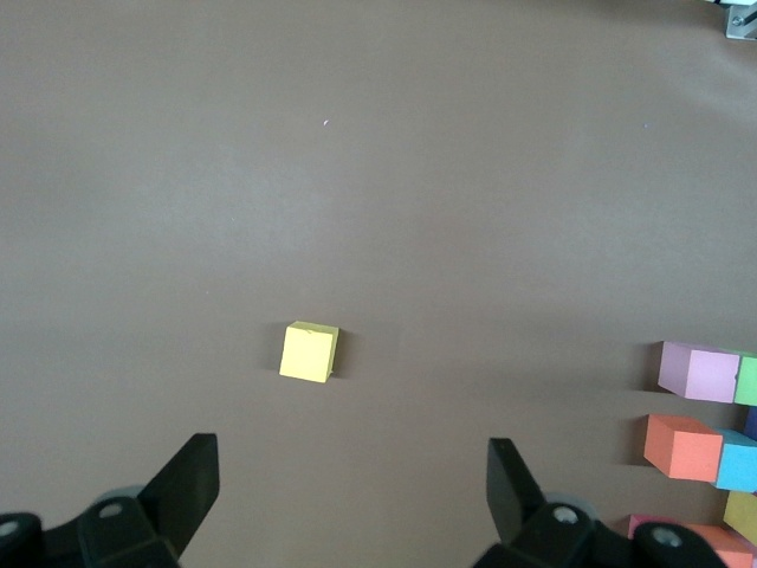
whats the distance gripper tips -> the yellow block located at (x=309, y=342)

About 0.420 metres

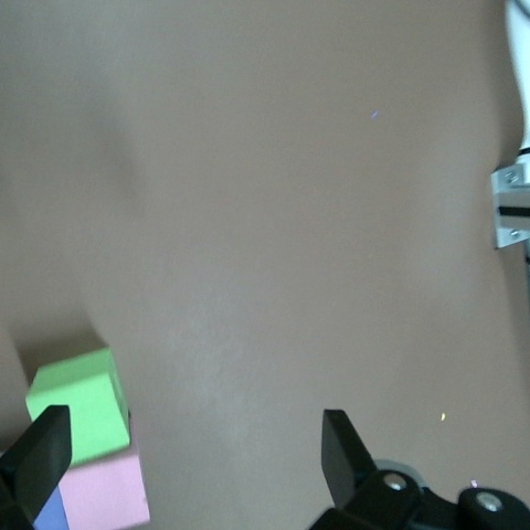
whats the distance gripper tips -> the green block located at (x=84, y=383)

About 0.159 metres

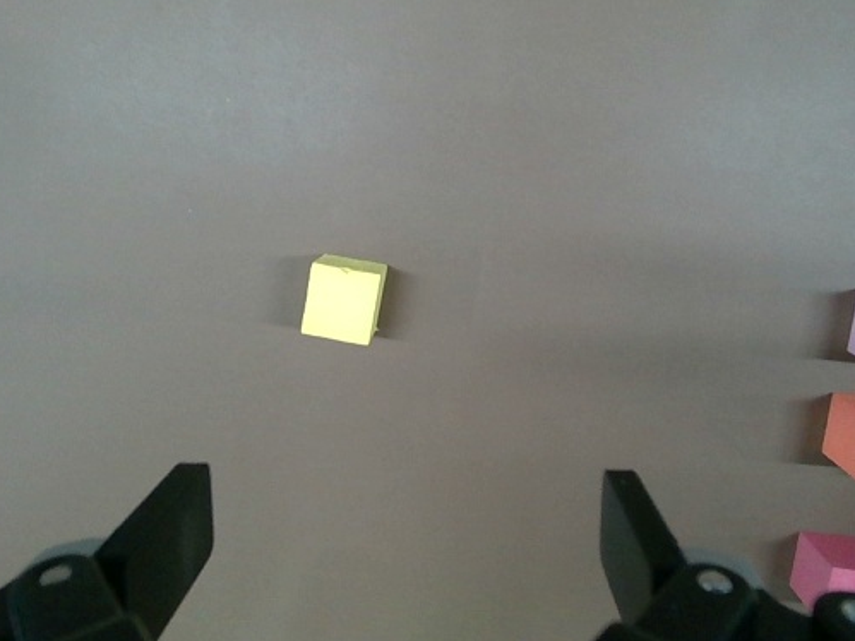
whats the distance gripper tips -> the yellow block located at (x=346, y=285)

About 0.407 metres

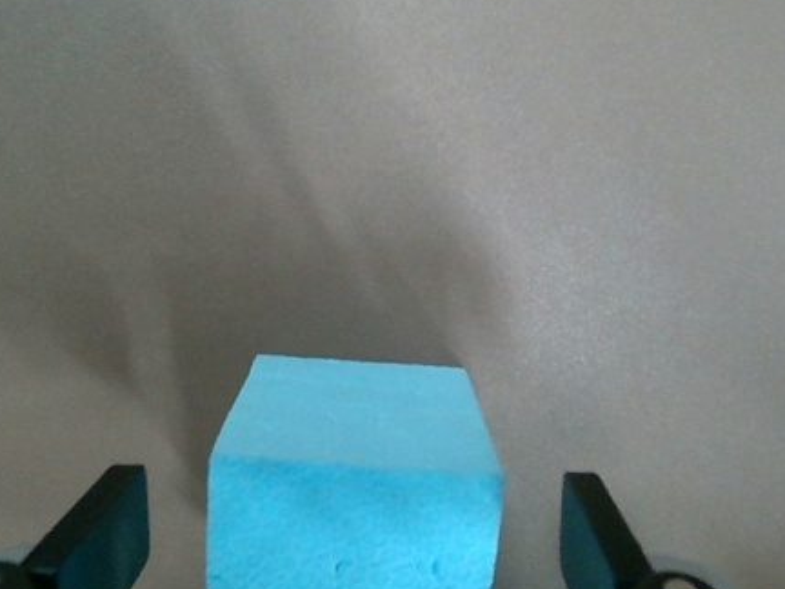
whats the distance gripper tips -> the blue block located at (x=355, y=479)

About 0.040 metres

